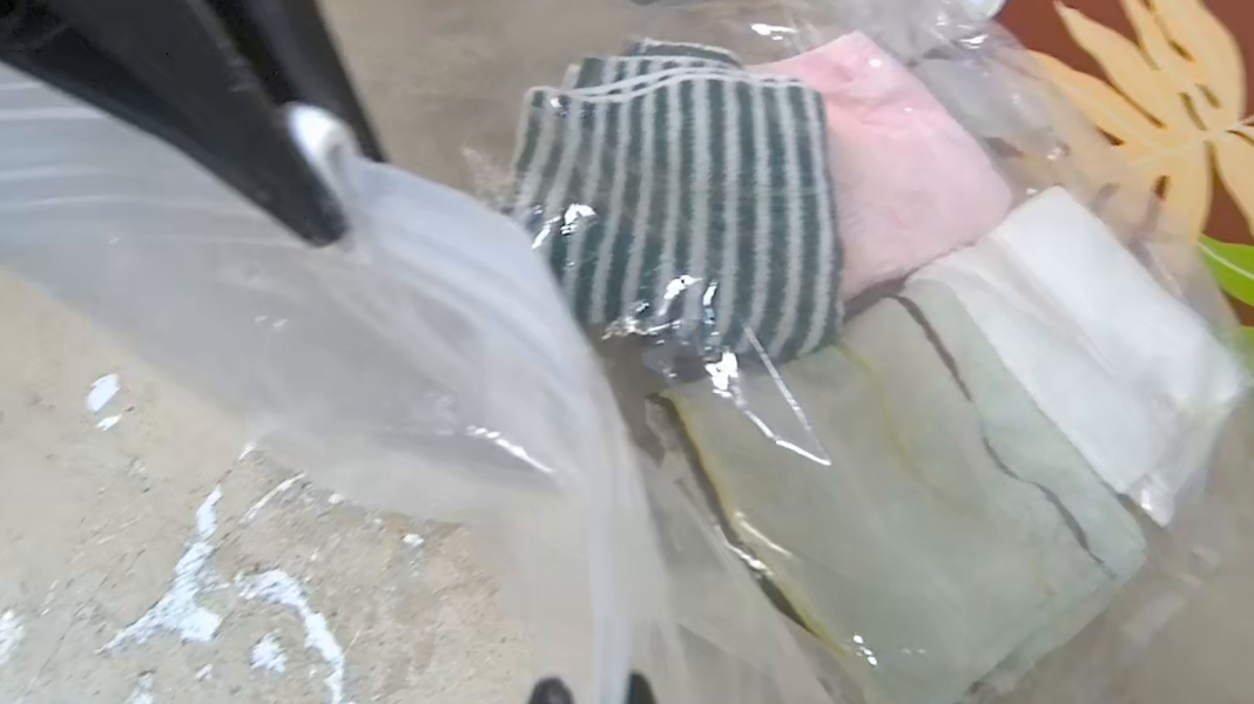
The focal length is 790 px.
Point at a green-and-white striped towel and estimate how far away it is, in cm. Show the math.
Pixel: (671, 200)
Opposite edges: (513, 197), (833, 208)
Size in the image = sqrt((833 - 513)**2 + (208 - 197)**2) = 320 px
True size ~ 17.5 cm
Distance from the camera = focal length * true size / size in the image = 790 * 17.5 / 320 = 43.2 cm
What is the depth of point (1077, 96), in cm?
56.2
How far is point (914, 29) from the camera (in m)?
0.648
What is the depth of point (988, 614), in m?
0.385
